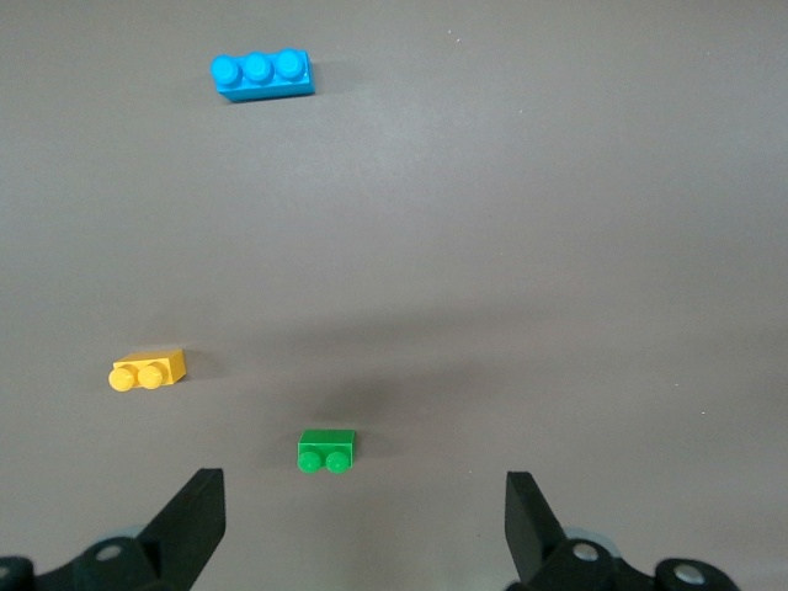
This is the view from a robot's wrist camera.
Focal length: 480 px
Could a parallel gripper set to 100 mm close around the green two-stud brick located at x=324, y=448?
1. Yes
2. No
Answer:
1
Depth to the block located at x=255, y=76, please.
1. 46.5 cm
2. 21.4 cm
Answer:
1
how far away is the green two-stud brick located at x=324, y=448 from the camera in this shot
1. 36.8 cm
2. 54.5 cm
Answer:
2
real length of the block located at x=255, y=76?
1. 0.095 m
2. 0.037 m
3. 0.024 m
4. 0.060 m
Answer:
1
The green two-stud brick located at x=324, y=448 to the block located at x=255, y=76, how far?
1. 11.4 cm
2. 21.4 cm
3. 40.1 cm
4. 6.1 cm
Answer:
3
